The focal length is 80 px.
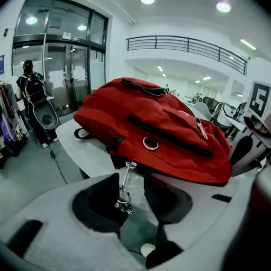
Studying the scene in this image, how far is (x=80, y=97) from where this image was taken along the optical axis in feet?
7.949

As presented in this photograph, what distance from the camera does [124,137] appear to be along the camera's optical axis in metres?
0.131

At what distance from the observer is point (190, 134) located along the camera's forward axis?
14.2 cm

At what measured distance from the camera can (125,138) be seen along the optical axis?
13.1 cm

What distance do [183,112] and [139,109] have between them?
11.4cm

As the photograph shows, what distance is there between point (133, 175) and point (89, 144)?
0.120 metres

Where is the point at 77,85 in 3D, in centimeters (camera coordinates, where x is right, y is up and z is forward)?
(-200.6, 176.0, 213.1)

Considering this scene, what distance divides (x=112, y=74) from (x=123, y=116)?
3.951 m

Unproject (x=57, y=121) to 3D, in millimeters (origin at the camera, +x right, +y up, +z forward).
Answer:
(-1782, 323, 1361)

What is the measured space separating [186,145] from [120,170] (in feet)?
0.434

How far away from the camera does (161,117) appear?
0.144 m

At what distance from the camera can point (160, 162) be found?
124 mm

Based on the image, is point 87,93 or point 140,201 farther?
point 87,93

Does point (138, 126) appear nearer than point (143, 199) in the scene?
No

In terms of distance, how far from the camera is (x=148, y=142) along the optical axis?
0.499 ft

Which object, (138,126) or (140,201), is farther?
(138,126)

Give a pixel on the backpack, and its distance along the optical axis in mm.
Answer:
(164, 132), 144 mm

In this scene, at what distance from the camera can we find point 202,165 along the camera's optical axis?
12.6 cm
